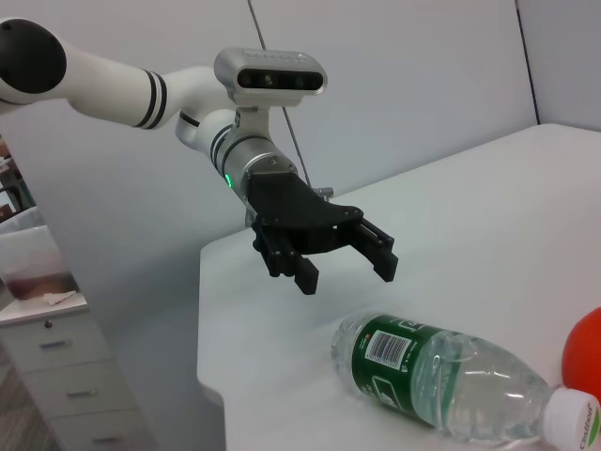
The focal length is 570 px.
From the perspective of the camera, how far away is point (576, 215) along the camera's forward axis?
60.4 centimetres

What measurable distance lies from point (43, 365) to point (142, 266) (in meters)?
0.778

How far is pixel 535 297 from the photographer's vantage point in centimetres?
48.6

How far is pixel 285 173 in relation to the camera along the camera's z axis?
1.650 ft

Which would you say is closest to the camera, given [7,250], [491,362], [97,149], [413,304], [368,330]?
[491,362]

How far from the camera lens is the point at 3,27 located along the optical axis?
0.418 meters

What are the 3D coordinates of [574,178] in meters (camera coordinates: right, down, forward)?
(0.323, -0.058, 0.693)

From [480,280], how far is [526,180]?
25.5 centimetres

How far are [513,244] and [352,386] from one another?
9.75 inches

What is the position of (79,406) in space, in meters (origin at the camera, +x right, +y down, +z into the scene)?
(-0.604, 0.476, 1.524)

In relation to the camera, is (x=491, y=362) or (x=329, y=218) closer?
(x=491, y=362)

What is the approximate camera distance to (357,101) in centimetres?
89.2

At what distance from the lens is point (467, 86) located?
0.923 metres

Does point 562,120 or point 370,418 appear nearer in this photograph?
point 370,418

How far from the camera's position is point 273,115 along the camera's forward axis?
0.871 metres

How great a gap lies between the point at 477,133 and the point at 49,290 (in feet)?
3.876

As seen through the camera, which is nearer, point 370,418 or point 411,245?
point 370,418

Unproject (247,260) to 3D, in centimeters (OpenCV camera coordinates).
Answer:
(-8.1, 4.6, 77.5)

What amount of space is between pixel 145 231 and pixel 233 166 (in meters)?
0.410

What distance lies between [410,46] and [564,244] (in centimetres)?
45.3

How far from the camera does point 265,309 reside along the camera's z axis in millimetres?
622

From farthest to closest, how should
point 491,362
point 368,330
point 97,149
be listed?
point 97,149 → point 368,330 → point 491,362

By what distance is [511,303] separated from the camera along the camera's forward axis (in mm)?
488
